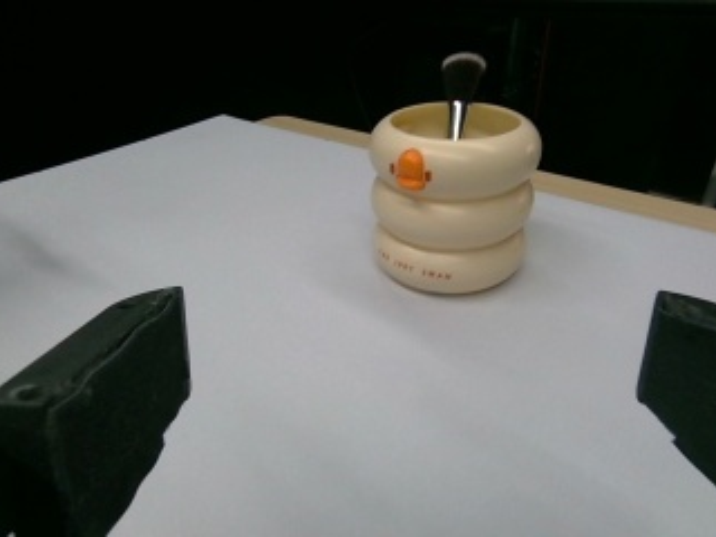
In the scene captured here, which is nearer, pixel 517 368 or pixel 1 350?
pixel 517 368

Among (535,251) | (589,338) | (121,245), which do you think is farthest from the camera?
(121,245)

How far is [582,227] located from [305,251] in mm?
212

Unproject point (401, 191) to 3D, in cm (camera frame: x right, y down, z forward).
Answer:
(2.5, -4.4, 27.8)

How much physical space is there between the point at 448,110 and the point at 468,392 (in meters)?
0.187

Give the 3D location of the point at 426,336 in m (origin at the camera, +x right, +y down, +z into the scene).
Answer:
(0.038, 0.038, 0.273)

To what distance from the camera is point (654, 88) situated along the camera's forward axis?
48.87 inches

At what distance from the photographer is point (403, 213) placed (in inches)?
11.12

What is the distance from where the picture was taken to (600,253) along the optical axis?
1.098 ft

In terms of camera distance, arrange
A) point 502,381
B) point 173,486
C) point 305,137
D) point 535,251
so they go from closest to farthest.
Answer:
point 173,486, point 502,381, point 535,251, point 305,137

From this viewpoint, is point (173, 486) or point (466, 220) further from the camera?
point (466, 220)

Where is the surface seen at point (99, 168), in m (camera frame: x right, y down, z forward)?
(-0.285, -0.110, 0.537)

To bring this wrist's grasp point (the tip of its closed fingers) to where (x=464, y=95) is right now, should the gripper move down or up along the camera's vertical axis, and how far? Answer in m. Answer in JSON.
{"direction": "up", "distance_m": 0.117}

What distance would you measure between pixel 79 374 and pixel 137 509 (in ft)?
0.555

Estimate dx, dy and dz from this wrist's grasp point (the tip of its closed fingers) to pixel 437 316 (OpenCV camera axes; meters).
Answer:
(0.037, 0.022, 0.175)

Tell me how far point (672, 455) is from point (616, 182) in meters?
1.439

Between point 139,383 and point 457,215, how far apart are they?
8.83 inches

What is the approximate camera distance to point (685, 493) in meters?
0.185

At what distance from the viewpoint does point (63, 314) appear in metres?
0.314

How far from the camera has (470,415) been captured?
0.738 ft

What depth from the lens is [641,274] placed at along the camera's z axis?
1.018ft

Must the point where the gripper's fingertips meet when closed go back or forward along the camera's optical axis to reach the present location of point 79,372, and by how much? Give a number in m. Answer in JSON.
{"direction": "back", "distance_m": 0.051}

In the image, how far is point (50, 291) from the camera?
33.6 centimetres

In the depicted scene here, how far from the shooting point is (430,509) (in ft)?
0.617

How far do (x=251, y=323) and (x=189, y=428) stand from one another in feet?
0.257

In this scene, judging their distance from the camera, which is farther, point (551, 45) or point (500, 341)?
point (551, 45)

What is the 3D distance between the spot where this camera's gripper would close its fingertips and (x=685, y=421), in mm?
58
